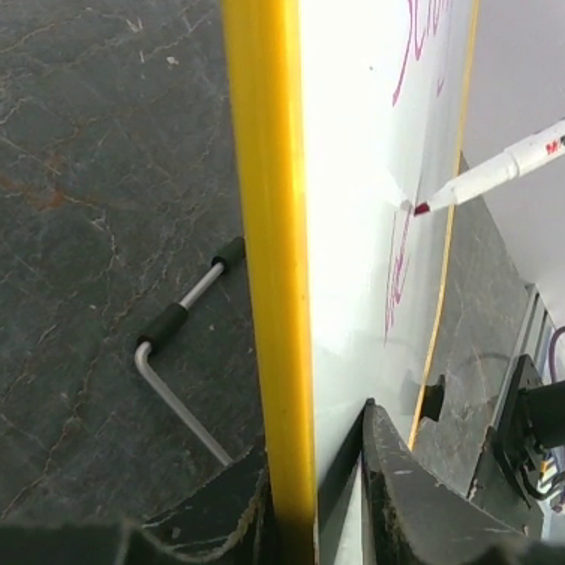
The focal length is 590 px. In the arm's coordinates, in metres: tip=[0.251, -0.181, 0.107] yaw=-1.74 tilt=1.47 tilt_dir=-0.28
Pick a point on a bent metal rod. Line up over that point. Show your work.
Bent metal rod: at (165, 325)
Going straight down, the gripper lands at: (99, 501)
Offset right in the image ~ 0.012 m
Offset up in the image ~ 0.079 m
Image right, in the arm's axes = (cos(yaw), sin(yaw)) = (cos(-1.74), sin(-1.74)) = (-0.168, -0.986)
Image up, in the arm's axes = (-sin(yaw), cos(yaw)) = (0.986, -0.168)
Move = offset right * image right + offset up * image up = 0.012 * (-0.168, -0.986) + 0.079 * (0.986, -0.168) = (0.076, -0.025) m
Goal = tip + move = (0.251, -0.181) + (0.076, -0.025) = (0.327, -0.206) m
Length of the move = sqrt(0.076**2 + (-0.025)**2) = 0.080 m
Lined up before moving (within 0.02 m)? 0.080 >= 0.02, so no
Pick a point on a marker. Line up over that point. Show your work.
Marker: at (550, 141)
Going straight down, the gripper lands at: (99, 501)
Offset right in the image ~ 0.030 m
Offset up in the image ~ 0.084 m
Image right, in the arm's axes = (cos(yaw), sin(yaw)) = (cos(-1.74), sin(-1.74)) = (-0.168, -0.986)
Image up, in the arm's axes = (-sin(yaw), cos(yaw)) = (0.986, -0.168)
Move = offset right * image right + offset up * image up = 0.030 * (-0.168, -0.986) + 0.084 * (0.986, -0.168) = (0.078, -0.044) m
Goal = tip + move = (0.251, -0.181) + (0.078, -0.044) = (0.329, -0.225) m
Length of the move = sqrt(0.078**2 + (-0.044)**2) = 0.090 m
Lined up before moving (within 0.02 m)? 0.090 >= 0.02, so no
